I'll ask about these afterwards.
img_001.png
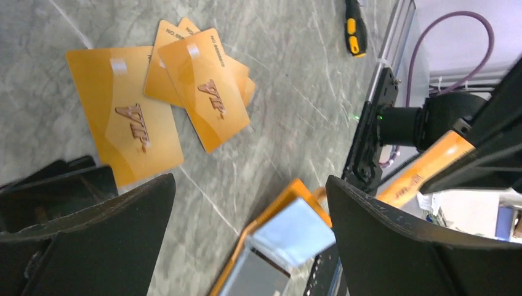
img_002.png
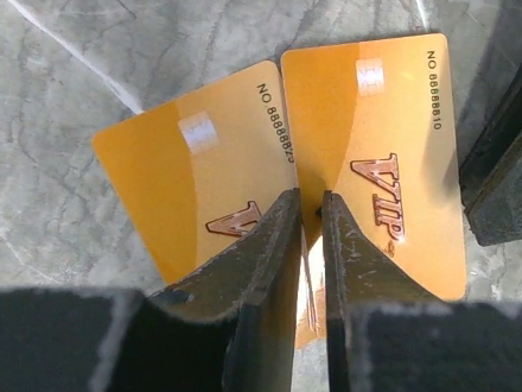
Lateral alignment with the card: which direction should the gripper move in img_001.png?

left

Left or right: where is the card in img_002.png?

right

